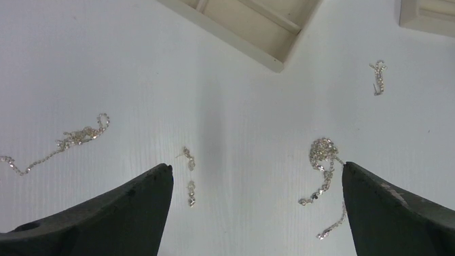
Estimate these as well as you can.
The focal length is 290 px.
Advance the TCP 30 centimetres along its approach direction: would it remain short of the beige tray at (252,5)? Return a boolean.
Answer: false
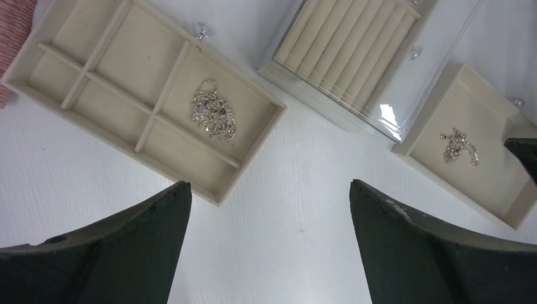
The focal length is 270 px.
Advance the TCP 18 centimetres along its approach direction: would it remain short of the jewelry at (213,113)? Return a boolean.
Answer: false
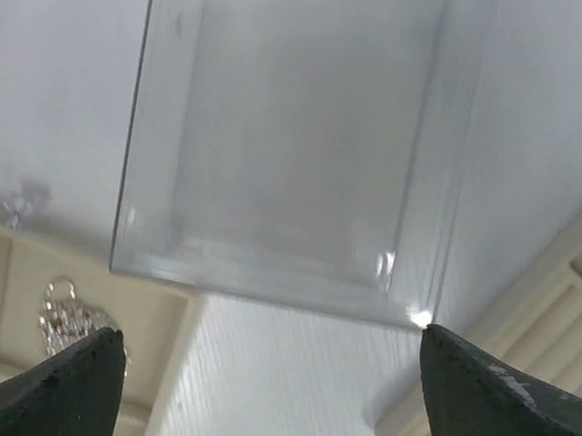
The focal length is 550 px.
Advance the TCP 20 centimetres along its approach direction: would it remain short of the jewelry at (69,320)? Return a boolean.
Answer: false
